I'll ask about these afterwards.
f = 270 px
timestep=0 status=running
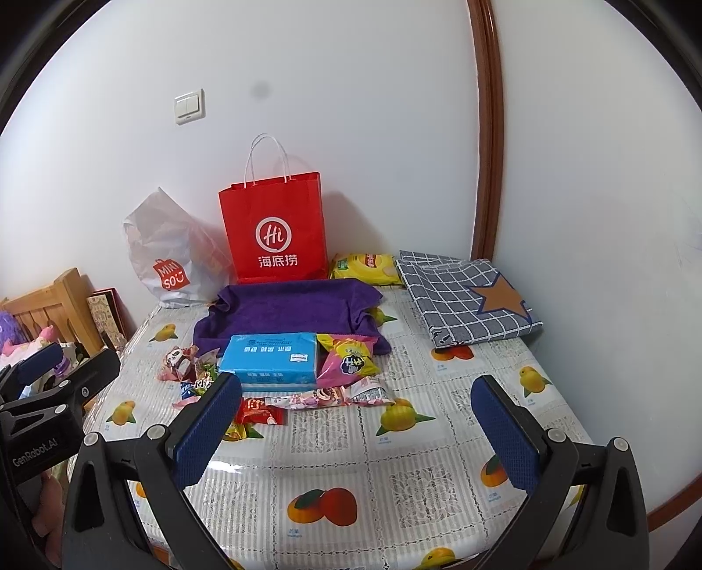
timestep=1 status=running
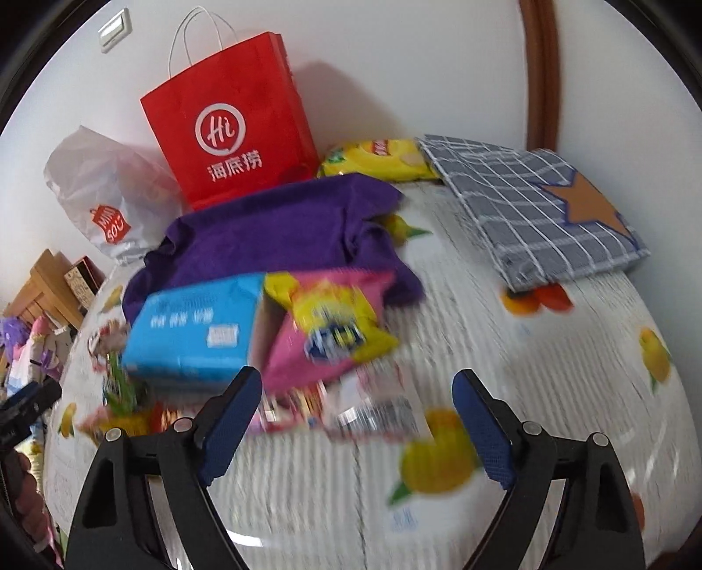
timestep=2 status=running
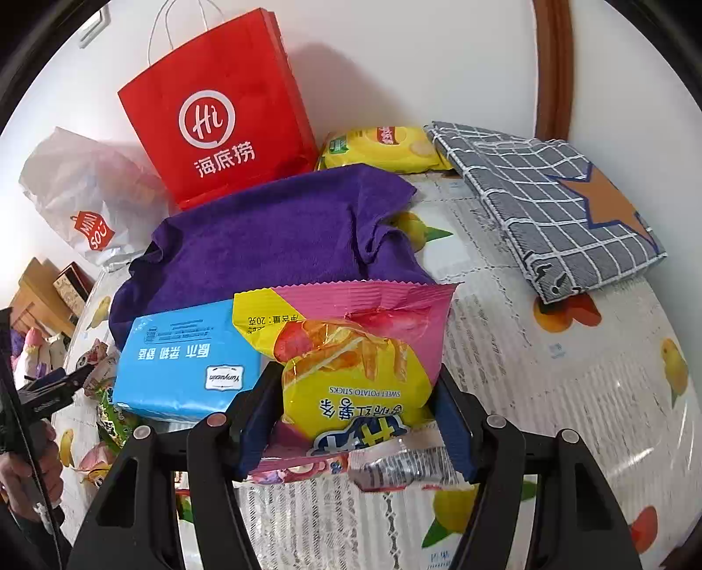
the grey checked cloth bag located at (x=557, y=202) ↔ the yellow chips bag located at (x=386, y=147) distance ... 240 mm
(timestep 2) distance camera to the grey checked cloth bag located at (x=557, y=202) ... 247 mm
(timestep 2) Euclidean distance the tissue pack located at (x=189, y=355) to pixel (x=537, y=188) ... 403 mm
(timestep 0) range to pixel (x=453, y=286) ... 631 mm
